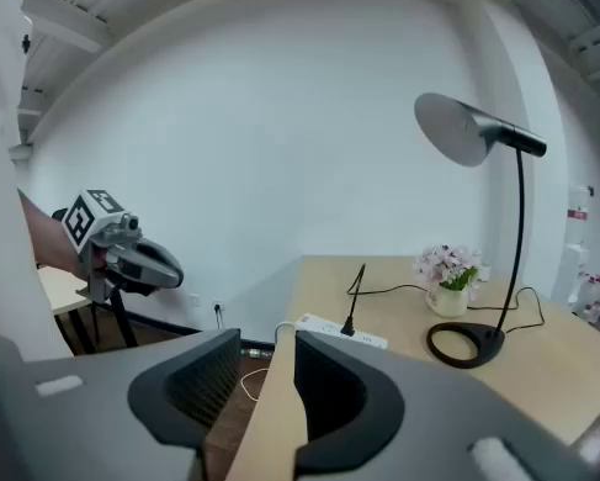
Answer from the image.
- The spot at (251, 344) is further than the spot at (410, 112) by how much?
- Around 410 mm
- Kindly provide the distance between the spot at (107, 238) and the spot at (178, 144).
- Around 1021 mm
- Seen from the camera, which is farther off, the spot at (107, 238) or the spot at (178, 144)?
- The spot at (178, 144)
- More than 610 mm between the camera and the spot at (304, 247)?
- Yes
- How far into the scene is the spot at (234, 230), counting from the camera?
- Around 989 mm
